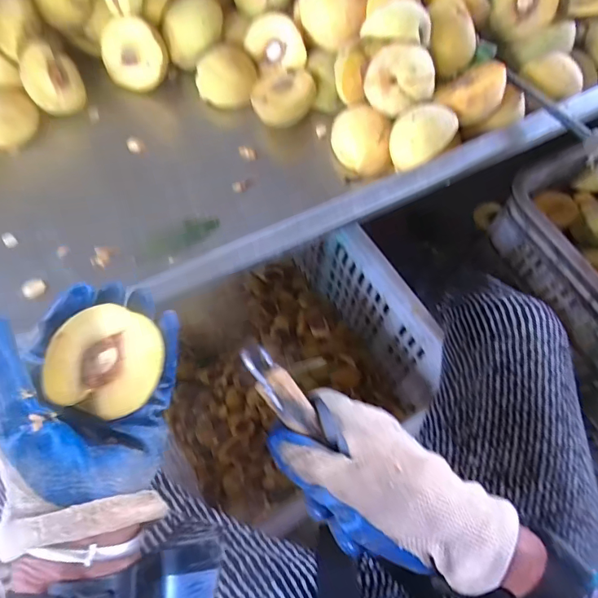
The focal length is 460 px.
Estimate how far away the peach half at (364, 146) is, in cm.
45.2
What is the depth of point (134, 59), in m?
0.48
